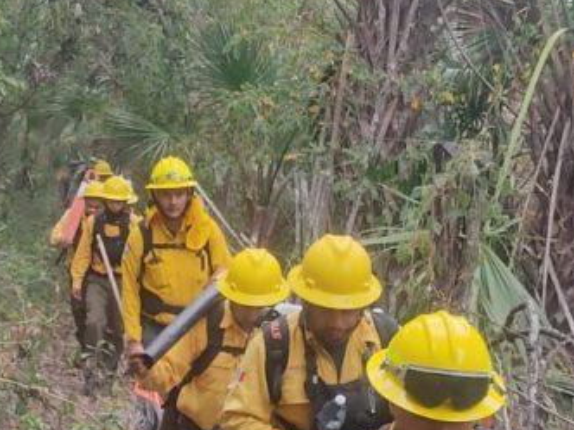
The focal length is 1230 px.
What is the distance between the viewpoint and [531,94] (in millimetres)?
7498

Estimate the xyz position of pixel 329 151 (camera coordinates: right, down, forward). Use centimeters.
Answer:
(30, -45, 879)

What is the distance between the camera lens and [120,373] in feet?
26.6

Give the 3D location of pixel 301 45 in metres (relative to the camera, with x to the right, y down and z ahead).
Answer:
(0.12, -1.37, 10.02)

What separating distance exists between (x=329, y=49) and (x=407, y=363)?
20.2 ft

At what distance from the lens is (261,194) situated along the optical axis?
33.3 ft

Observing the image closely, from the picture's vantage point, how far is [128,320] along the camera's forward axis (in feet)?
23.5

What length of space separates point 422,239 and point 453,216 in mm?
234

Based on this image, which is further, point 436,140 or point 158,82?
point 158,82

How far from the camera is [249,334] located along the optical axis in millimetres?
5570

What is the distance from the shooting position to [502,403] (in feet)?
10.4

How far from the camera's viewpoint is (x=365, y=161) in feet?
27.9

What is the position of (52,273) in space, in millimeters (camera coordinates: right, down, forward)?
(-2219, 563, 12007)

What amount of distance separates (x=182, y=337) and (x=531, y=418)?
167 cm

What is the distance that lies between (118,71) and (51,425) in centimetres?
593

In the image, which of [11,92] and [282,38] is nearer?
[282,38]

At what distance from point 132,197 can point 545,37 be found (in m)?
3.19

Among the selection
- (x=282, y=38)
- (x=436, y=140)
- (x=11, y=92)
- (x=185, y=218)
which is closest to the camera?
(x=185, y=218)

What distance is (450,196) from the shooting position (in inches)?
298

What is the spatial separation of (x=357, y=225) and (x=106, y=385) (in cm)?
234

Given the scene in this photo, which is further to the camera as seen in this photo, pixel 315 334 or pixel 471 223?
pixel 471 223

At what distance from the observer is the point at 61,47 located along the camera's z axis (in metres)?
12.7

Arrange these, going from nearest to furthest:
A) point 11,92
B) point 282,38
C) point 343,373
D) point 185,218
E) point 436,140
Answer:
point 343,373
point 185,218
point 436,140
point 282,38
point 11,92
